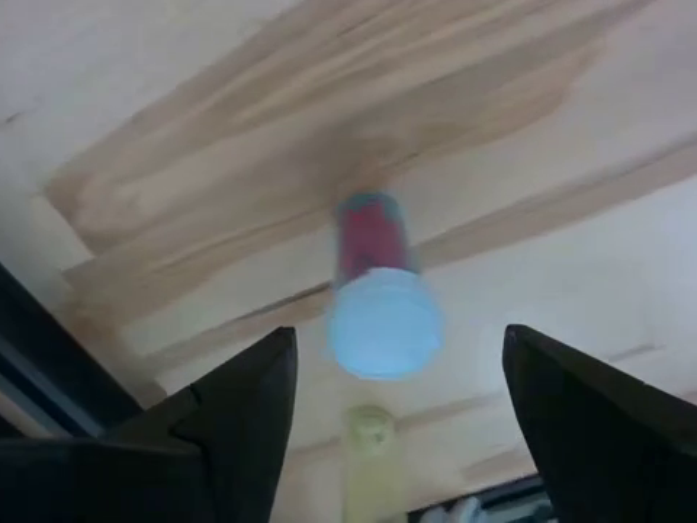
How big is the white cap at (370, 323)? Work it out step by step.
Physical size ≈ 2.6 cm
Edge pixels: (330, 323), (442, 323)
Apparent size = 442 - 330 = 112 px
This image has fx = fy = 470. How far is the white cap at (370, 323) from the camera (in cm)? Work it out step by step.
Depth = focal length × physical size / apparent size = 470 × 2.6 / 112 = 10.9 cm
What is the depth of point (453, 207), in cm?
15.6
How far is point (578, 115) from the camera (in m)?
0.14
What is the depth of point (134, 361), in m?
0.18
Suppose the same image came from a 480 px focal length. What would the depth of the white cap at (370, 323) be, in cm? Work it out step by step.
Depth = focal length × physical size / apparent size = 480 × 2.6 / 112 = 11.1 cm
